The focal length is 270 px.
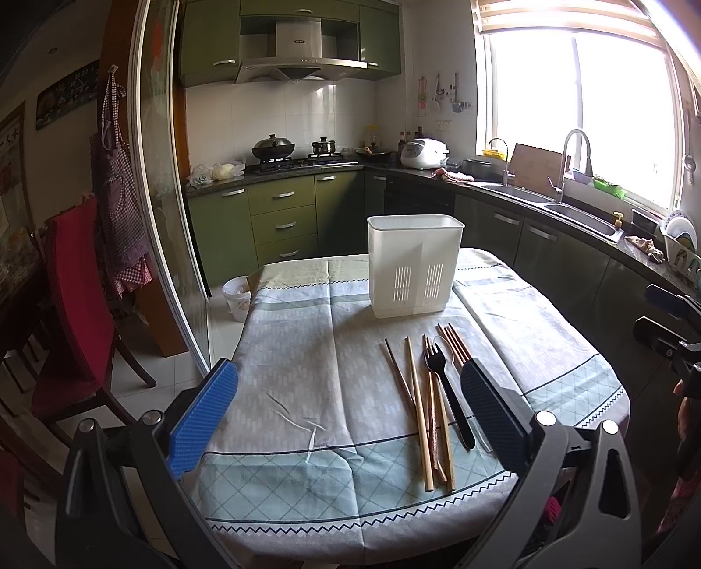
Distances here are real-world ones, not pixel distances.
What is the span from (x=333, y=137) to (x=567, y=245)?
6.846ft

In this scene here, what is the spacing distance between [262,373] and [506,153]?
1767 mm

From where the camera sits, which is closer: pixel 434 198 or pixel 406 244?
pixel 406 244

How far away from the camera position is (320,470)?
226 mm

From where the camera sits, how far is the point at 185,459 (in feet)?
0.204

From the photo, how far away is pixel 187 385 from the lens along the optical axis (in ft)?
3.676

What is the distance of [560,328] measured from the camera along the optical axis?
38.7 cm

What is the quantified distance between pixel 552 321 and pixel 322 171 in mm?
1692

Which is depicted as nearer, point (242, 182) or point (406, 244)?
point (406, 244)

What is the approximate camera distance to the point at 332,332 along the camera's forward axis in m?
0.419

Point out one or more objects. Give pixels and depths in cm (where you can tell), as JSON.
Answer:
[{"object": "red chair", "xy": [74, 306]}, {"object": "black plastic fork", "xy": [447, 394], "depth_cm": 30.1}, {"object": "small white bin", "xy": [236, 297], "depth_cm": 148.6}, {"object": "white slotted utensil holder", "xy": [414, 271], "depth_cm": 40.2}, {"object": "grey-and-teal cloth", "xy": [306, 359], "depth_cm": 37.1}]

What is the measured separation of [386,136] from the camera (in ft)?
7.105

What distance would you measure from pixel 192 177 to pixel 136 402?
1.463m

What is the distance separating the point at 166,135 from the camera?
3.340 ft

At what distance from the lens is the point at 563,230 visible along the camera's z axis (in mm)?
741

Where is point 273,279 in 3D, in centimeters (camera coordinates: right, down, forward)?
(-16.2, -1.7, 57.0)

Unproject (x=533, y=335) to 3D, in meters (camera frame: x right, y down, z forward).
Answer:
(0.321, 0.085, 0.381)

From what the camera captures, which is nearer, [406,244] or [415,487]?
[415,487]
